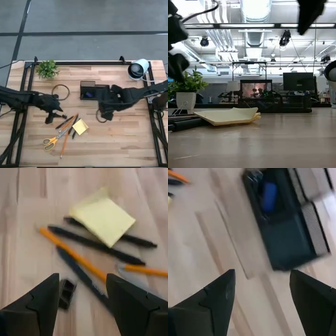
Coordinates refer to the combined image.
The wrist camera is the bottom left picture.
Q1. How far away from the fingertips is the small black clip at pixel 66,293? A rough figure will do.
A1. Looks like 0.09 metres.

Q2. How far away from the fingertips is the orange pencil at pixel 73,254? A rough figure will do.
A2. Looks like 0.10 metres.

